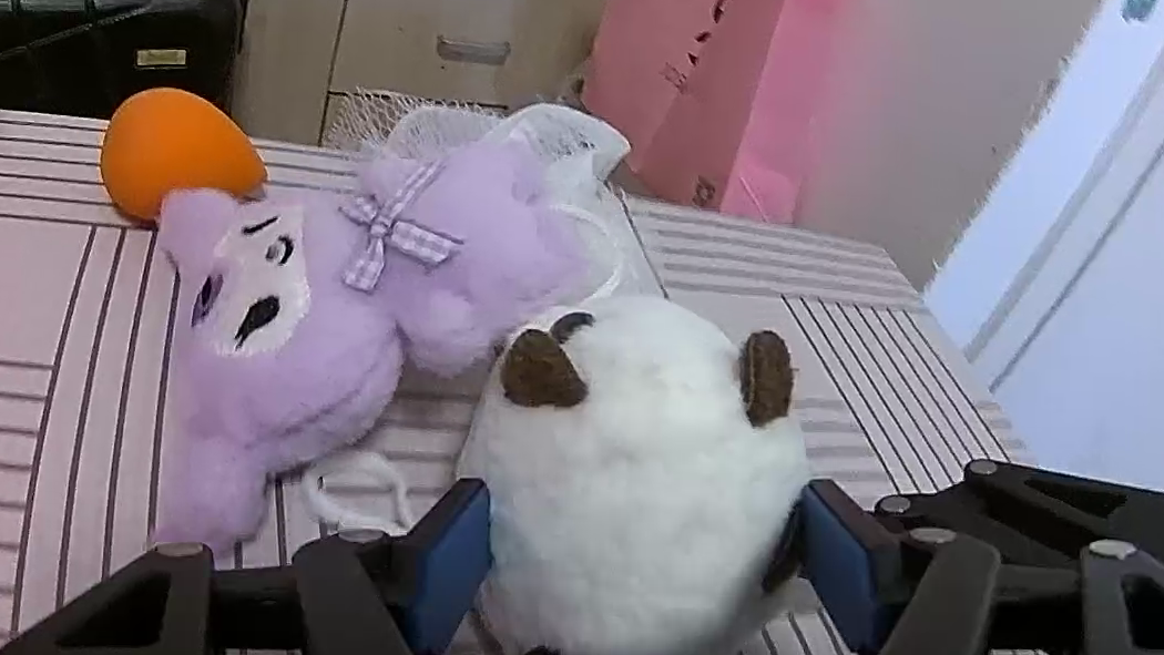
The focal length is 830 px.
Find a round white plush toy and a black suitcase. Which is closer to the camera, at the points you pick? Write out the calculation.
Round white plush toy: pixel (641, 497), depth: about 14.0 cm
Black suitcase: pixel (87, 31), depth: about 58.0 cm
Compare the depths: 14.0 < 58.0
Closer to the camera: round white plush toy
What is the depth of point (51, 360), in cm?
17.3
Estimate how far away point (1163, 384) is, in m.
0.798
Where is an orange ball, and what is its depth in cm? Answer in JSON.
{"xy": [181, 153], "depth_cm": 21.0}
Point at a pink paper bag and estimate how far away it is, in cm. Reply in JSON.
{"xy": [718, 64], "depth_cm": 70.4}
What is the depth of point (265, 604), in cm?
8.6
